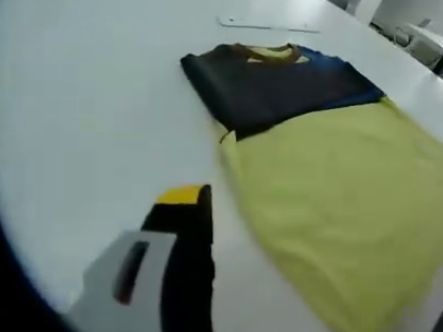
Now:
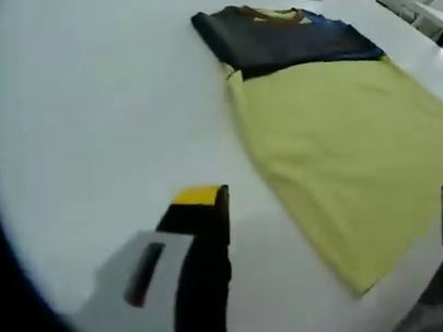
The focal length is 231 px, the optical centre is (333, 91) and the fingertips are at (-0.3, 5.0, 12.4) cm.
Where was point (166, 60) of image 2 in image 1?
[154, 113]
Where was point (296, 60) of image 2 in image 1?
[293, 111]
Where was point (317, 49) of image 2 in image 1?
[315, 95]
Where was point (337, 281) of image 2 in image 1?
out of view
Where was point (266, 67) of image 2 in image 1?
[261, 122]
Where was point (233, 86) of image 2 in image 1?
[227, 150]
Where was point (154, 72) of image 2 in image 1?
[141, 128]
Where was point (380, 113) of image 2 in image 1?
[381, 167]
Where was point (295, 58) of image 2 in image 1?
[292, 109]
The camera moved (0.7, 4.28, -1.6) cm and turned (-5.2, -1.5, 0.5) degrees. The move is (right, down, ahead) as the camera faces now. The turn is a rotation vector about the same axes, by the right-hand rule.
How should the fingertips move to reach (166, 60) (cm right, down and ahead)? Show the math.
Same point in image 1: (154, 113)
Lens distortion: too large to triangulate
Depth by eye ≈ 21.4 cm
Right of the camera ≈ -19.3 cm
Down from the camera ≈ -3.6 cm
Offset = (right, down, depth) − fingertips = (-19.3, -3.6, 21.4) − (-0.3, 5.0, 12.4) = (-19.0, -8.6, 9.0) cm
Between the fingers? no
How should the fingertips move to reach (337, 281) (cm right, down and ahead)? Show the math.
Same point in image 1: out of view, so can't triangulate
Depth by eye ≈ 12.2 cm
Right of the camera ≈ 0.3 cm
Down from the camera ≈ 13.4 cm
Offset = (right, down, depth) − fingertips = (0.3, 13.4, 12.2) − (-0.3, 5.0, 12.4) = (0.6, 8.4, -0.2) cm
Between the fingers? no
